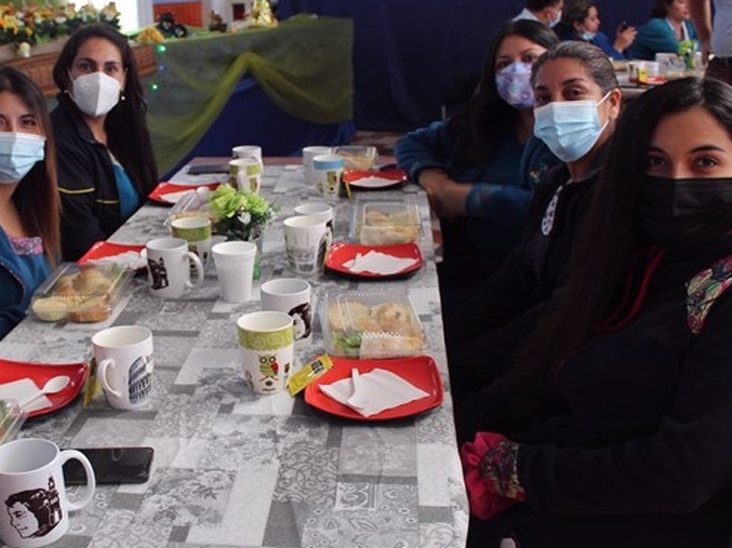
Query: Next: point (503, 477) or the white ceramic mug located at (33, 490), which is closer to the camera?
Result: white ceramic mug located at (33, 490)
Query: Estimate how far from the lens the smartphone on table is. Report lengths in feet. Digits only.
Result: 3.8
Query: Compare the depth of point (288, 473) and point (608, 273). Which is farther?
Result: point (608, 273)
